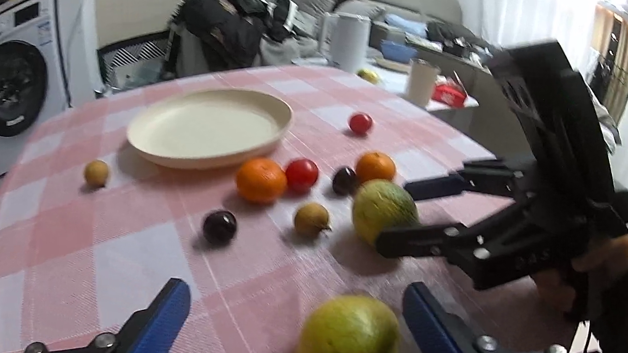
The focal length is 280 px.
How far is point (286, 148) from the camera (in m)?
0.310
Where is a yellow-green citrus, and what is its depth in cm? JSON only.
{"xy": [347, 341], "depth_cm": 10.7}
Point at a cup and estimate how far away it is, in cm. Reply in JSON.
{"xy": [421, 81], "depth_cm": 67.7}
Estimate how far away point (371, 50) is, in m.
1.343
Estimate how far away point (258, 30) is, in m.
1.140
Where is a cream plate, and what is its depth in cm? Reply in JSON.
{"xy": [210, 129], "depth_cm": 32.9}
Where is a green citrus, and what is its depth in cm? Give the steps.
Position in the image: (383, 209)
Edge pixels: (353, 224), (407, 193)
Apparent size = sqrt((407 - 353)^2 + (224 - 193)^2) = 62 px
Physical size: about 4.4 cm
Depth = focal length * physical size / apparent size = 280 * 4.4 / 62 = 19.9 cm
